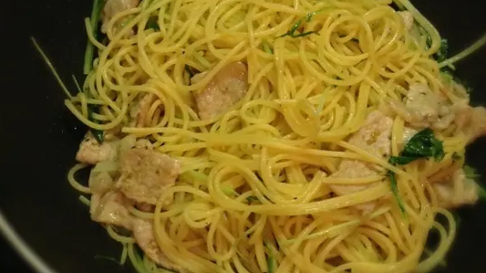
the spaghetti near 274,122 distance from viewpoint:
42.6 centimetres.
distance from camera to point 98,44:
42.9 centimetres.
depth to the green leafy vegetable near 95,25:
42.8 centimetres.
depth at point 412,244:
40.3 centimetres.
